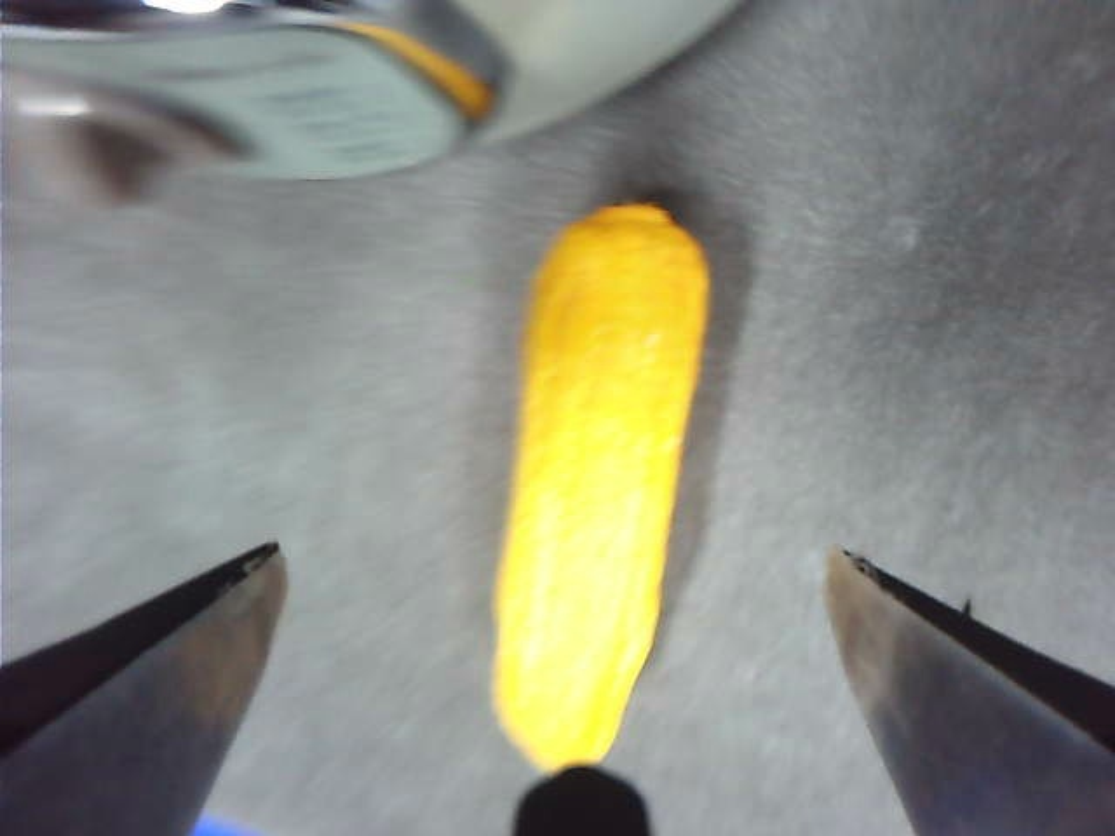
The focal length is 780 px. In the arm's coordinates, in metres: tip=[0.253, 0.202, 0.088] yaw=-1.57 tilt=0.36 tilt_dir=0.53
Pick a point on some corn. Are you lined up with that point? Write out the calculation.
Corn: at (600, 488)
Where the gripper would land: (604, 520)
Gap right in the image ≈ -0.001 m
Gap up in the image ≈ 0.007 m
Image right, in the arm's axes = (cos(yaw), sin(yaw)) = (cos(-1.57), sin(-1.57)) = (0.001, -1.000)
Image up, in the arm's axes = (-sin(yaw), cos(yaw)) = (1.000, 0.001)
Move = gap right · image right + gap up · image up = -0.001 · (0.001, -1.000) + 0.007 · (1.000, 0.001) = (0.007, 0.001) m
Goal = tip + move = (0.253, 0.202) + (0.007, 0.001) = (0.260, 0.203) m
Distance to move = √(0.007² + 0.001²) = 0.007 m
Lined up (within 0.02 m)? 0.007 < 0.02, so yes
